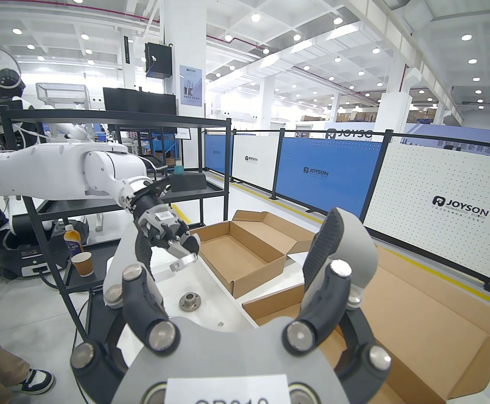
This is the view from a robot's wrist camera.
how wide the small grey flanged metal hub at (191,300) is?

Approximately 0.053 m.

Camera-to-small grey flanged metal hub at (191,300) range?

Approximately 0.440 m.

